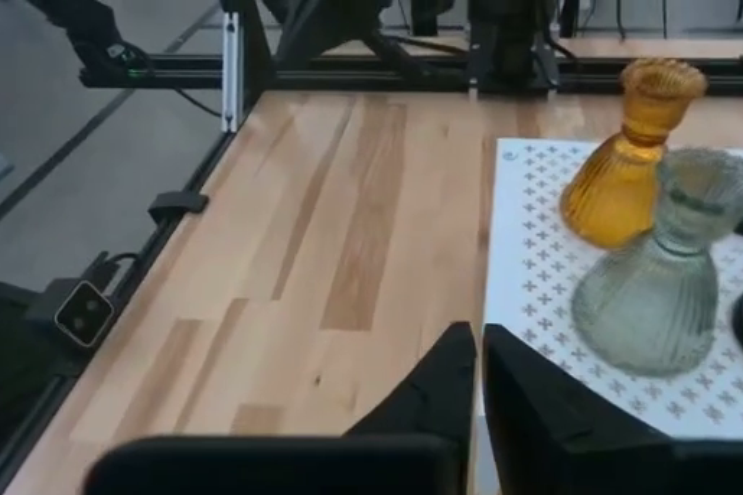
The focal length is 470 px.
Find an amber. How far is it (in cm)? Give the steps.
Location: (610, 194)
Edges: (590, 242), (679, 62)
Span in pixels = √((679 - 590)² + (242 - 62)²) = 201 px
True span ≈ 10.2 cm
Distance = focal length × true span / span in pixels = 470 × 10.2 / 201 = 23.9 cm
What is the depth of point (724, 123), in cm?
59.3
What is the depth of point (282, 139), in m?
0.61
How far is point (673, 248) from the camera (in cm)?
19.5
